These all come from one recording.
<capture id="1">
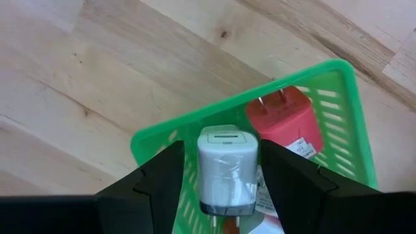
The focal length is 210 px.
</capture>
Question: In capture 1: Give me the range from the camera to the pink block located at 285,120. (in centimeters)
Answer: 11.4

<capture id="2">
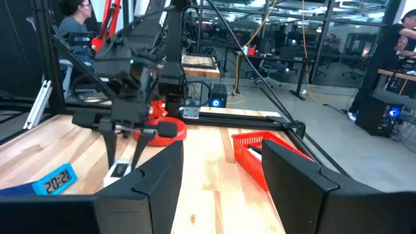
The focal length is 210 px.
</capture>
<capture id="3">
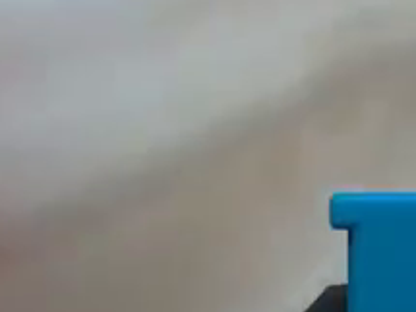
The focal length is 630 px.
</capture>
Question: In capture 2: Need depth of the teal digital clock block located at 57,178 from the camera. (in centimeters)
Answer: 35.1

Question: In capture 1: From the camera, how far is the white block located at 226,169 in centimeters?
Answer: 9.6

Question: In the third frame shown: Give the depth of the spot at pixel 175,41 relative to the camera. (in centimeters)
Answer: 20.9

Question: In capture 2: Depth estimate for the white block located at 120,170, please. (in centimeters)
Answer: 38.1

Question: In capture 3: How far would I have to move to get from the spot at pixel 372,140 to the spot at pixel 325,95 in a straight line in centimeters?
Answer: 2.1

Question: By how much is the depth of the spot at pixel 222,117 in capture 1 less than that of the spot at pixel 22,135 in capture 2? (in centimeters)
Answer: 37.2

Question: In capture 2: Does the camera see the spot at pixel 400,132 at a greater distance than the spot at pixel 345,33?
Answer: no

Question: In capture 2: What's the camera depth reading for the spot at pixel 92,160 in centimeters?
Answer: 45.5

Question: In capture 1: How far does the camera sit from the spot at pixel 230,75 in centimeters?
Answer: 15.3

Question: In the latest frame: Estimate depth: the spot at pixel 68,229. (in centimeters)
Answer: 18.6

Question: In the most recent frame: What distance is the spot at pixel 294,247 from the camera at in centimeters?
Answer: 18.9

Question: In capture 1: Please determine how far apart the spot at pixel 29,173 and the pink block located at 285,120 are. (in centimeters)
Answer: 21.2

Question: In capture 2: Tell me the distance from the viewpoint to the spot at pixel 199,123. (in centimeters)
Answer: 68.1

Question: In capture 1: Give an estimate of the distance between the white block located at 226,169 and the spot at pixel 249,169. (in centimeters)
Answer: 1.0

